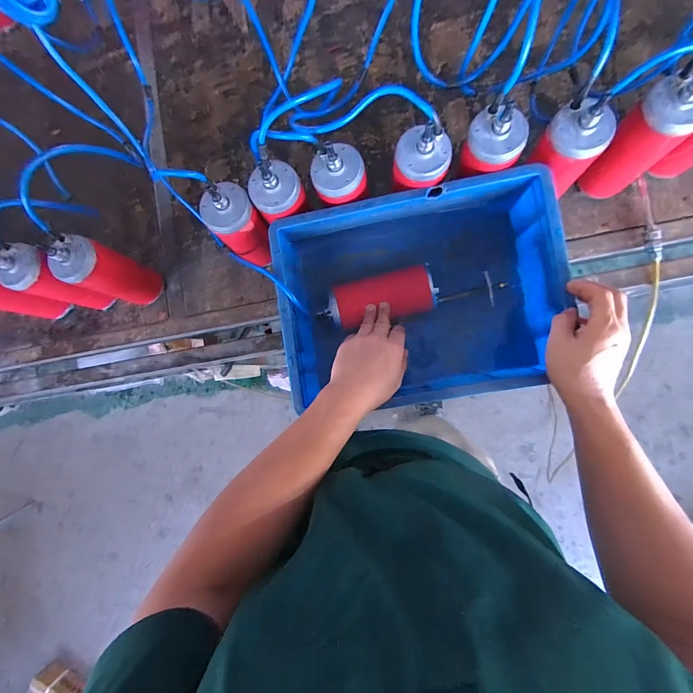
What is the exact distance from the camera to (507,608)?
7.84 inches

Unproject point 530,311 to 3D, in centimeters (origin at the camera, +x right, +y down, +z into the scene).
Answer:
(29.2, -5.5, 53.0)

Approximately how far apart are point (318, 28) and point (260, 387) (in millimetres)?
1184

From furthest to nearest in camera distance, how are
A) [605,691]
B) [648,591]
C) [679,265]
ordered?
[679,265] → [648,591] → [605,691]

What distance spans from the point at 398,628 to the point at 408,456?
0.235m

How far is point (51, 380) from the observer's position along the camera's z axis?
0.706 m

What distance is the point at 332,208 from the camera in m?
0.486

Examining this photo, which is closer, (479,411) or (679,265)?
(679,265)

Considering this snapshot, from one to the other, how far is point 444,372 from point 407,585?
41.4 centimetres

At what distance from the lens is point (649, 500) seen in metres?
0.329

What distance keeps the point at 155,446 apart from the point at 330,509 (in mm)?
1458

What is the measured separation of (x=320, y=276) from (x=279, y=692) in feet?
1.624

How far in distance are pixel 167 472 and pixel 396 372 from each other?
56.76 inches

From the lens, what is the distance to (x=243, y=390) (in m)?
1.426

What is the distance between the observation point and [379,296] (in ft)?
1.799

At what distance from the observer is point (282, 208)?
47.3 centimetres

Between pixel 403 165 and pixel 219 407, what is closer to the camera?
pixel 403 165

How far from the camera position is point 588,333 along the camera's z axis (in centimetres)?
38.5

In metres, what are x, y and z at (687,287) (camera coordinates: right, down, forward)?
(1.193, -0.207, 1.165)

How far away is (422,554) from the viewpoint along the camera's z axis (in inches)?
9.48

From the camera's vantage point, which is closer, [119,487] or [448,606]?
[448,606]

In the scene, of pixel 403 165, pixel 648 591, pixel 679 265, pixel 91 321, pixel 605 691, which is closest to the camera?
pixel 605 691

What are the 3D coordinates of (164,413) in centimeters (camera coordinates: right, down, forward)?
(-79.0, 29.1, 144.2)
